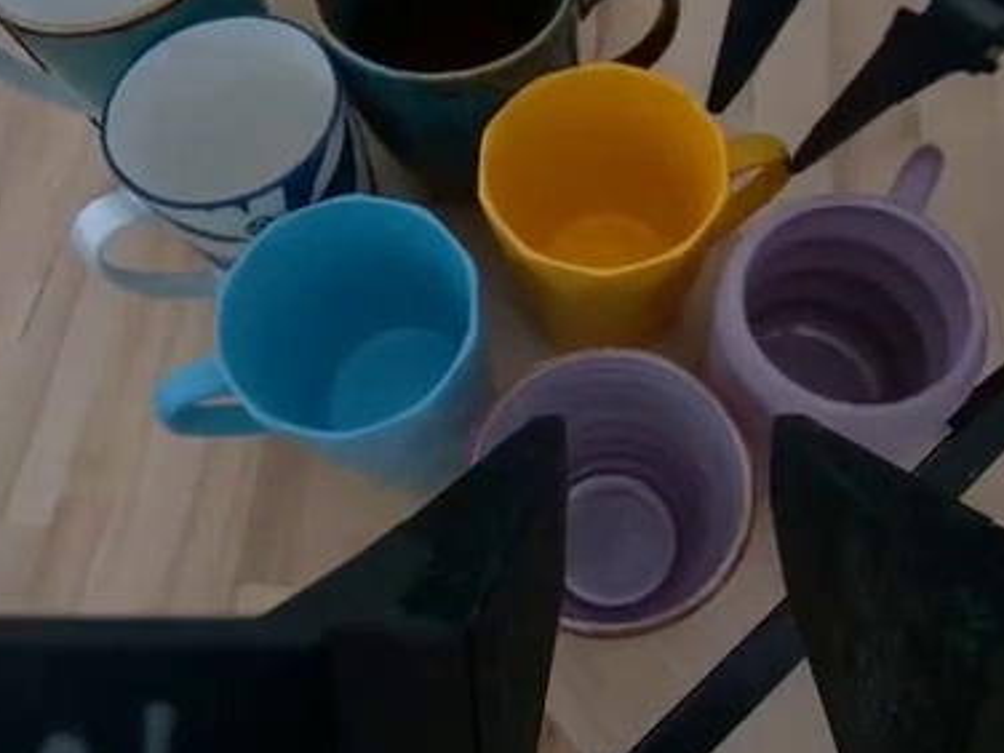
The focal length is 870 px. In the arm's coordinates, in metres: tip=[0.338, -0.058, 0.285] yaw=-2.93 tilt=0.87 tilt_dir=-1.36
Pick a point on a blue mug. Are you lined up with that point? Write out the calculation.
Blue mug: pixel (356, 332)
Going straight down, the gripper lands at: (649, 642)
Gap right in the picture: about -0.115 m
Gap up in the picture: about 0.133 m
Picture right, in the arm's axes = (cos(yaw), sin(yaw)) = (cos(-2.93), sin(-2.93)) = (-0.978, -0.210)
Picture up, in the arm's axes = (-sin(yaw), cos(yaw)) = (0.210, -0.978)
Move = gap right * picture right + gap up * picture up = -0.115 * (-0.978, -0.210) + 0.133 * (0.210, -0.978) = (0.140, -0.106) m
New position = tip + move = (0.338, -0.058) + (0.140, -0.106) = (0.478, -0.164) m
Length of the move = sqrt(0.140^2 + (-0.106)^2) = 0.176 m
Lined up (within 0.02 m)? 0.176 >= 0.02, so no
